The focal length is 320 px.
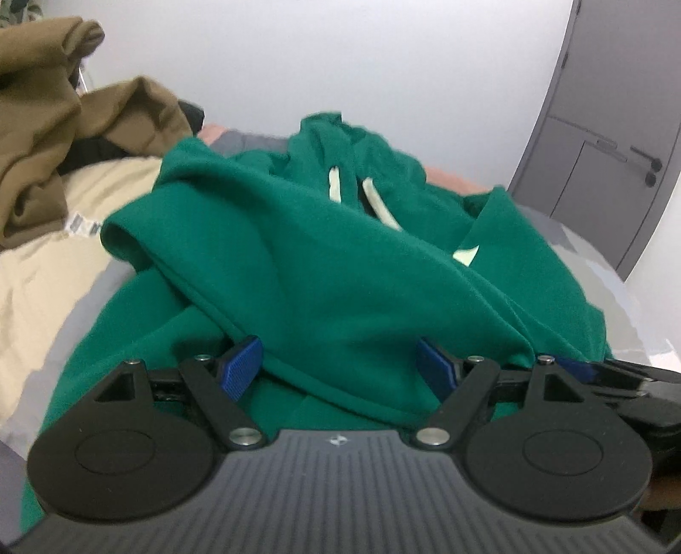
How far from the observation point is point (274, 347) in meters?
0.15

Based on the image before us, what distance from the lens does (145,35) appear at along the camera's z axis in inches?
35.47

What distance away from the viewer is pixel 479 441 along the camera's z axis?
0.179ft

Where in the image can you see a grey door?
[605, 149]

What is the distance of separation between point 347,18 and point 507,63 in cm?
77.9

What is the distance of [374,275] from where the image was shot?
149mm

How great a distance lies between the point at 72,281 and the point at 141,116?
0.931ft

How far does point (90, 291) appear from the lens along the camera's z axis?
192 millimetres

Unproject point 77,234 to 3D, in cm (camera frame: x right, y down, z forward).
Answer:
(-25.8, -4.0, 22.9)

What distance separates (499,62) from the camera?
3.680 ft

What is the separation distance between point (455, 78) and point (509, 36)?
39.6cm

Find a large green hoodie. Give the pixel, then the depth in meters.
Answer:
(341, 264), 0.151 meters

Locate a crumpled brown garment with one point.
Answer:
(38, 128)

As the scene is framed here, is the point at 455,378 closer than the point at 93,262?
Yes

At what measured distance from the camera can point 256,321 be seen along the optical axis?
151 mm

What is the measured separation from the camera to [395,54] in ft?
3.66

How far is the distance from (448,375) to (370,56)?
4.595ft

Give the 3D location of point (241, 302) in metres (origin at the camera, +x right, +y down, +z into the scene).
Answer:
(-0.050, 0.013, 0.152)

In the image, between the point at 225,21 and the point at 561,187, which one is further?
the point at 561,187

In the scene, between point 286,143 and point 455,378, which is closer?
point 455,378
